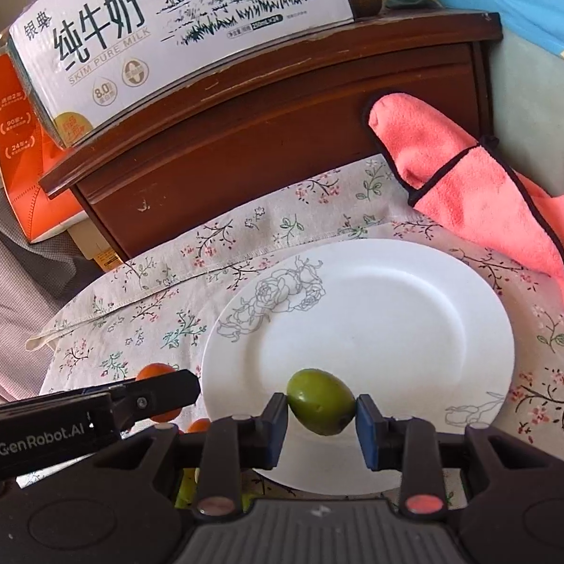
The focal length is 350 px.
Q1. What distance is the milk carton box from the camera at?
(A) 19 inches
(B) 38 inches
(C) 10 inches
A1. (C)

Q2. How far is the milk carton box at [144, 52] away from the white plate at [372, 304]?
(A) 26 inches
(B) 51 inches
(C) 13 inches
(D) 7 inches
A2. (C)

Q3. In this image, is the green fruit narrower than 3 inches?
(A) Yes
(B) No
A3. (A)

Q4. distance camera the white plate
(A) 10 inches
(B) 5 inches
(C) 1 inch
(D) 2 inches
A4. (A)

